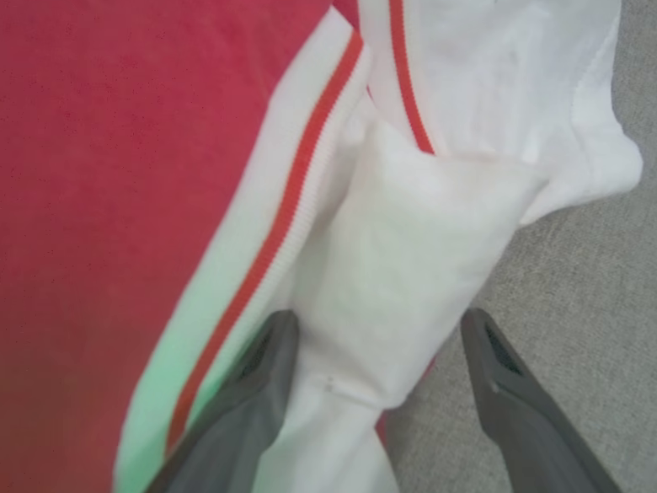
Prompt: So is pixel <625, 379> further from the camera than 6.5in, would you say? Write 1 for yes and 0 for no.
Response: 0

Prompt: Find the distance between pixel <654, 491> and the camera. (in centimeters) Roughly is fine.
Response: About 11cm

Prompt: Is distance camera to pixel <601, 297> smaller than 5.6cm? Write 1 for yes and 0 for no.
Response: 0

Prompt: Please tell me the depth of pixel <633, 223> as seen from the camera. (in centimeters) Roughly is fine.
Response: About 13cm

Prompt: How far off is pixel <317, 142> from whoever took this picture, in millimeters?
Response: About 98mm

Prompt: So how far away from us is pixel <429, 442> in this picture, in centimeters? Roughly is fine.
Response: About 11cm

